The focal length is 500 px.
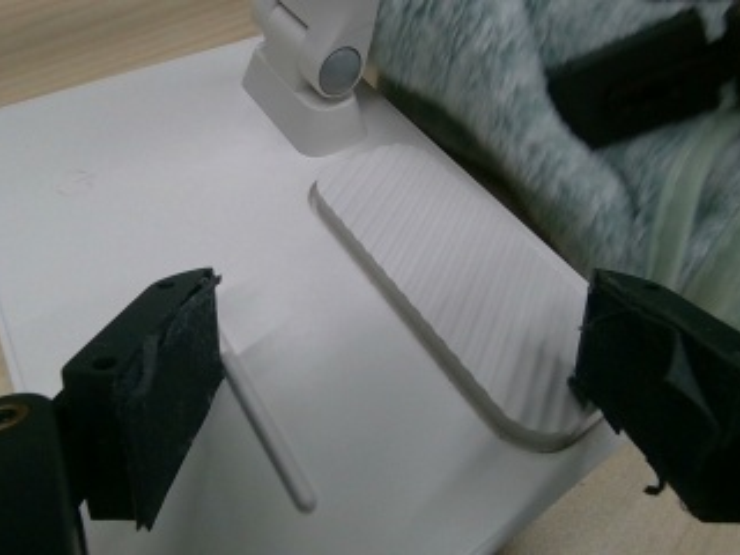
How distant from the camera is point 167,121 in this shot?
0.15m

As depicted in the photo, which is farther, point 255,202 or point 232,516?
point 255,202

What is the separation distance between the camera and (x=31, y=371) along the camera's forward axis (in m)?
0.09

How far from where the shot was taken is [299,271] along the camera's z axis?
0.12m

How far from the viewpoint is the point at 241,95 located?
0.513ft

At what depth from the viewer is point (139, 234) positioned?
0.12 metres

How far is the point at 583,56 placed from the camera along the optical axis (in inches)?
4.94

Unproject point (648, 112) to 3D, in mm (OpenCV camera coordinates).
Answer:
(67, -40, 122)

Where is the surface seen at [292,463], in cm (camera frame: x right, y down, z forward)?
(-1.5, 3.5, 9.5)

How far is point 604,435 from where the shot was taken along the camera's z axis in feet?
0.33

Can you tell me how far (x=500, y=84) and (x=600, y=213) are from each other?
0.137 ft

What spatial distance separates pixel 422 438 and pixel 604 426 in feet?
0.12

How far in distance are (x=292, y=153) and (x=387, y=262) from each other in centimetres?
4.7

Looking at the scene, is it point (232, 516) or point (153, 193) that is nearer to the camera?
point (232, 516)

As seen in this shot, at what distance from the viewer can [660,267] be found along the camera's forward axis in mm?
130

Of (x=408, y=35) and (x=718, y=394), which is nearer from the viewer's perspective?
(x=718, y=394)

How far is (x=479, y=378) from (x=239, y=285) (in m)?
0.06
